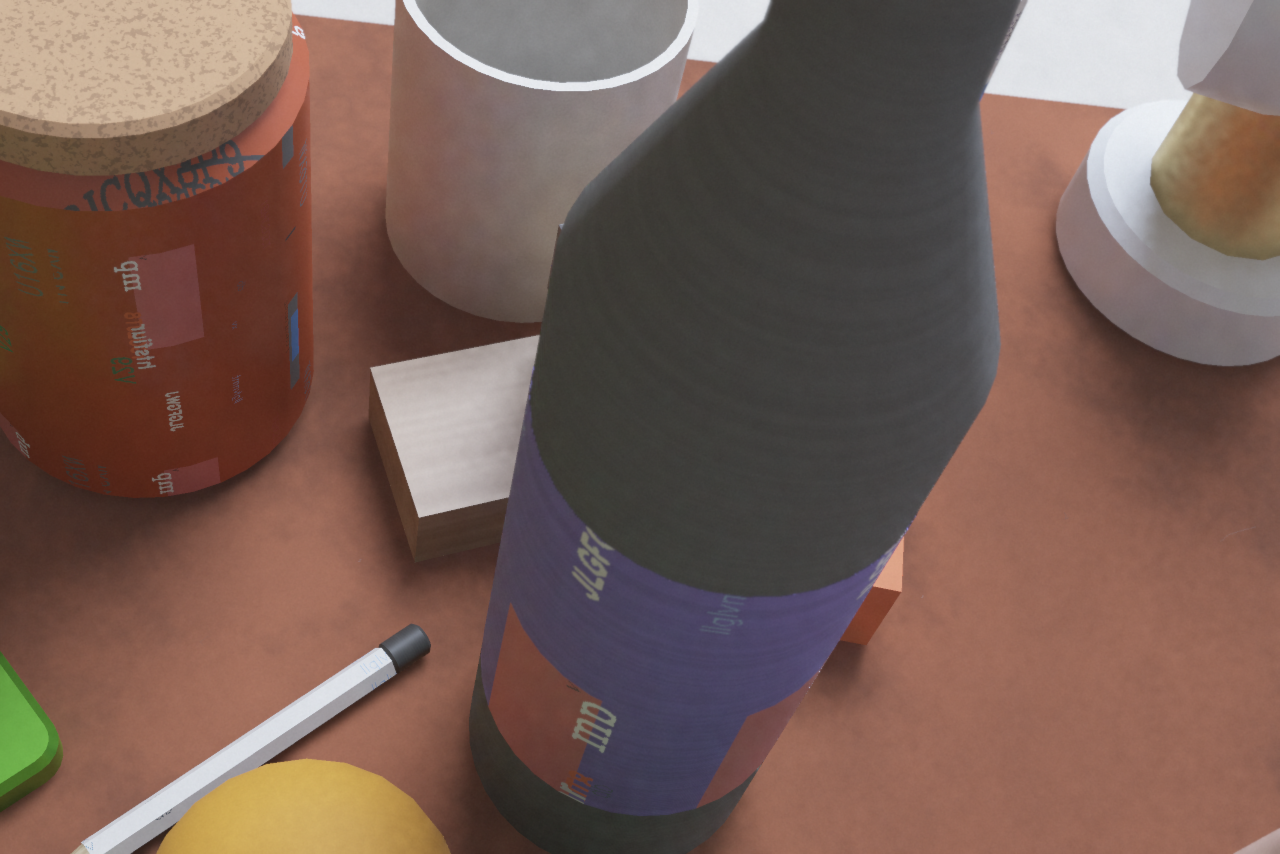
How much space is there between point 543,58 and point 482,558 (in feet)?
0.54

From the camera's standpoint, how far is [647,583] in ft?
0.89

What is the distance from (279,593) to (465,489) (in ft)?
0.19

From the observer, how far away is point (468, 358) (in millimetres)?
438

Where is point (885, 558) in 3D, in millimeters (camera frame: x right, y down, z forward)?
(44, 24, 281)

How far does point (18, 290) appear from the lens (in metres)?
0.35

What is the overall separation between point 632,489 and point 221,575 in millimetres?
201

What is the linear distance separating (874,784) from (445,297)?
19.3cm

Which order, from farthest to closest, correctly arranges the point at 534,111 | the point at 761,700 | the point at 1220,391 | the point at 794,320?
1. the point at 1220,391
2. the point at 534,111
3. the point at 761,700
4. the point at 794,320

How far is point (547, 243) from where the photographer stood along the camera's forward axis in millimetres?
449

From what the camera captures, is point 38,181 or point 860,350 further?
point 38,181

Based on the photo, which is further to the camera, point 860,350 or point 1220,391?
point 1220,391

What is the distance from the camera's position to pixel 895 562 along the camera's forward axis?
0.41m

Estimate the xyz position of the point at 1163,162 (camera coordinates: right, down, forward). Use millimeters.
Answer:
(168, -85, 501)

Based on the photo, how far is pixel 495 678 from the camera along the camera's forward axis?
0.35 m

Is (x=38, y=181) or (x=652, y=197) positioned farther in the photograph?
(x=38, y=181)

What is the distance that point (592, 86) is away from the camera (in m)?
0.40

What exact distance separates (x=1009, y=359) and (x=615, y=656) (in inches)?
9.89

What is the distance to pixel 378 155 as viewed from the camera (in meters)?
0.51

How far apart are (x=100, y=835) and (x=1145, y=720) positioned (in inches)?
11.00

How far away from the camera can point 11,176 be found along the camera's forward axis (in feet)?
1.05

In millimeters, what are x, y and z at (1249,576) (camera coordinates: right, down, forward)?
(185, 45, 472)

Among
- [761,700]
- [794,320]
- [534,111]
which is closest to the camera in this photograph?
[794,320]
